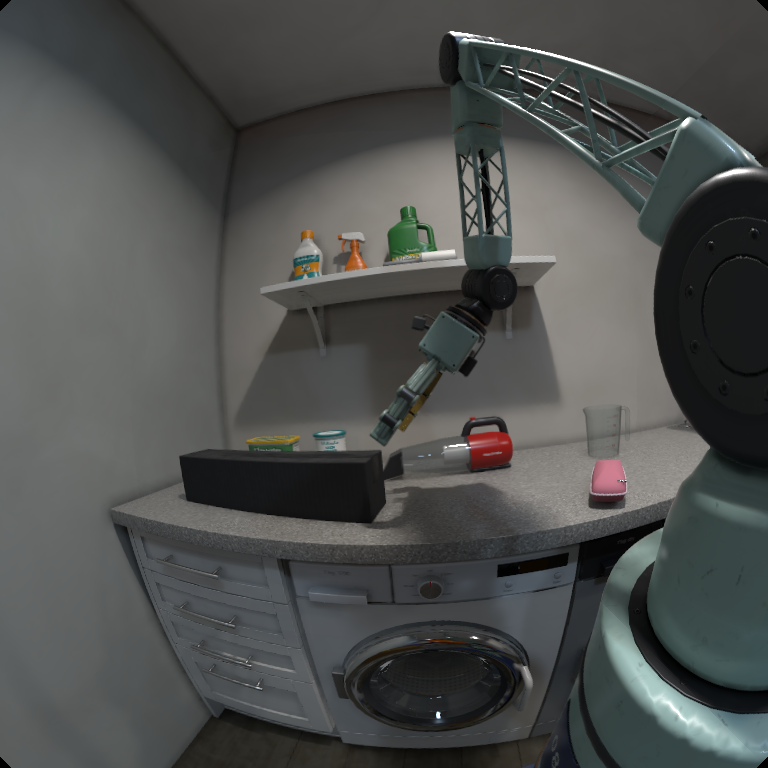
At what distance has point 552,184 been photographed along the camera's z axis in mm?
1023

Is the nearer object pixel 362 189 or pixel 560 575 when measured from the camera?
pixel 560 575

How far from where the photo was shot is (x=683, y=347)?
0.381 feet

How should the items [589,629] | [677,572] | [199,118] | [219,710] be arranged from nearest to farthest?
[677,572], [589,629], [219,710], [199,118]

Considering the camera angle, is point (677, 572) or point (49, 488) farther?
point (49, 488)

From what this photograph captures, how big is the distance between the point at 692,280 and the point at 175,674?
137.1cm

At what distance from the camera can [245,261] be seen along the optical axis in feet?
3.919

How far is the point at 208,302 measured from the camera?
3.733 feet

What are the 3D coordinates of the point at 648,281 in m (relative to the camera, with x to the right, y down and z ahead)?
(1.090, -0.422, 0.968)

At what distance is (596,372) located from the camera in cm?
100.8

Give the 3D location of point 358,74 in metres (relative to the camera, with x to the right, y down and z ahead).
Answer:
(-0.117, -1.415, 0.989)

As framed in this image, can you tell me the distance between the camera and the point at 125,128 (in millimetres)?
554

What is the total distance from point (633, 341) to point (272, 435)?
145.1 centimetres

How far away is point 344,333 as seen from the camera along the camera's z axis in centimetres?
113.4

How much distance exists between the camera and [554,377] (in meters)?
1.033

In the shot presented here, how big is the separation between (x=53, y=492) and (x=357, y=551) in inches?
28.02

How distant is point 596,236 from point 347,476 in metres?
1.264

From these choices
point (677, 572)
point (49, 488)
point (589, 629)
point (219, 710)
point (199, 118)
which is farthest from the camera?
point (199, 118)

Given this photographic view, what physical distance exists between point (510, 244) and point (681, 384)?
0.481 metres

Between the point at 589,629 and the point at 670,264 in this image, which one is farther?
the point at 589,629

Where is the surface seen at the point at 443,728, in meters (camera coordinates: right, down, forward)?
(0.156, 0.904, 0.486)

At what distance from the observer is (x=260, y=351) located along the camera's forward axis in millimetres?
1179

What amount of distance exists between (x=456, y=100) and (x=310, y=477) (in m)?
0.782
